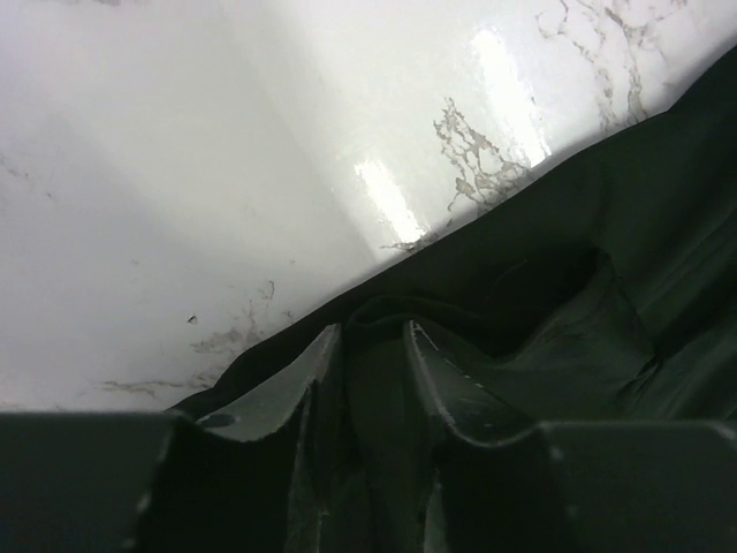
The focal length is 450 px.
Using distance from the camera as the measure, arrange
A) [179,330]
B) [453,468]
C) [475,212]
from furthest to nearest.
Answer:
1. [475,212]
2. [179,330]
3. [453,468]

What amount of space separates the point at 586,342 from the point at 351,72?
0.442 ft

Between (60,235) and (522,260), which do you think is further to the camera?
(522,260)

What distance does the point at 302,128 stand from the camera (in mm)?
142

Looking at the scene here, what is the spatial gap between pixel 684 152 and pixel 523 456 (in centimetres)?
20.6

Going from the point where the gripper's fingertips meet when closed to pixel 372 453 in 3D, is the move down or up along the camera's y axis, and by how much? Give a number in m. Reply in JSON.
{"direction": "down", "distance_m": 0.052}

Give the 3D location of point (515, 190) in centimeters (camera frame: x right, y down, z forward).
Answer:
(5.5, -3.5, 17.8)

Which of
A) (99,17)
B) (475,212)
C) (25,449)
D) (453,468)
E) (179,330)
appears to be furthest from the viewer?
(475,212)

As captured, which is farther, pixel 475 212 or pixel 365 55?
pixel 475 212

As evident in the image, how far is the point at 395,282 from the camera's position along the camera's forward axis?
0.165m

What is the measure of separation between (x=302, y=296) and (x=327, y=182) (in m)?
0.040

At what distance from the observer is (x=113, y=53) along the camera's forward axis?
11.9cm

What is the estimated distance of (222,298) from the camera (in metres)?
0.146

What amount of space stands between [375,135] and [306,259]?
4.8 centimetres

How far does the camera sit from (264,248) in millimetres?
147

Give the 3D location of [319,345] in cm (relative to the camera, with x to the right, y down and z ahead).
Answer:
(-1.5, 1.8, 12.5)

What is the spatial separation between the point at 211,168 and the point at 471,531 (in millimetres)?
118

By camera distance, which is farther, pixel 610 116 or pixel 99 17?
pixel 610 116

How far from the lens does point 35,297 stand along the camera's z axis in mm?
126

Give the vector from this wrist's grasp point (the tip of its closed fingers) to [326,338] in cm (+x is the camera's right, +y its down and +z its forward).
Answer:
(-1.2, -0.1, -1.8)

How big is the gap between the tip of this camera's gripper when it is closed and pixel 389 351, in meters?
0.025

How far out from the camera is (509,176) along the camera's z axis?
0.175m

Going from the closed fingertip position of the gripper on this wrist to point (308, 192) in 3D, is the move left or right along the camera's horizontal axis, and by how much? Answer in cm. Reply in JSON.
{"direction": "left", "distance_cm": 2.0}

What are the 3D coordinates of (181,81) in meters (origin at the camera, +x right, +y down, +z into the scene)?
(-0.055, -0.056, 0.127)

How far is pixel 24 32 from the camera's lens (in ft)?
0.366

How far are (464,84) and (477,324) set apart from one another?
0.089 metres

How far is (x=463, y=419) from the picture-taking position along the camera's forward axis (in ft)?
0.252
